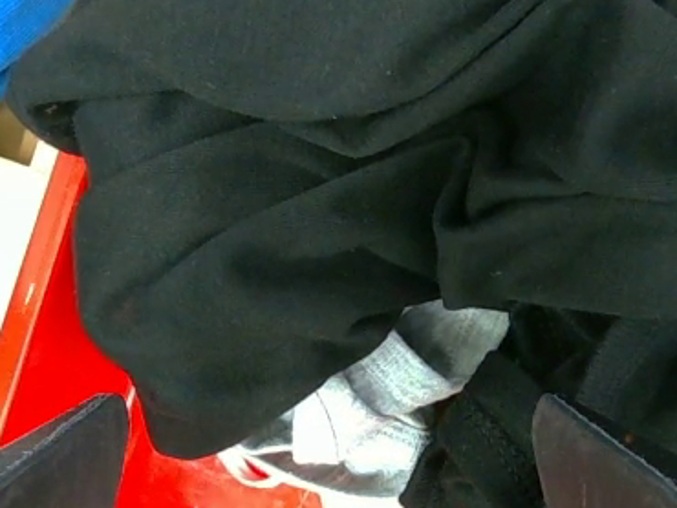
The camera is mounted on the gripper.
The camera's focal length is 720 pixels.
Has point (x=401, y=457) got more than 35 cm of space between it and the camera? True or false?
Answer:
false
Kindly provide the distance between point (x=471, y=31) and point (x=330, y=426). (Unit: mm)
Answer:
117 mm
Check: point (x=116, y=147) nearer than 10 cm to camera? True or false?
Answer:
false
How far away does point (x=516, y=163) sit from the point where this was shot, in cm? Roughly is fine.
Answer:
17 cm
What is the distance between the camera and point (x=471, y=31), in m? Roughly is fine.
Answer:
0.16 m
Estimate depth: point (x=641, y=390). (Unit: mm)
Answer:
169 mm
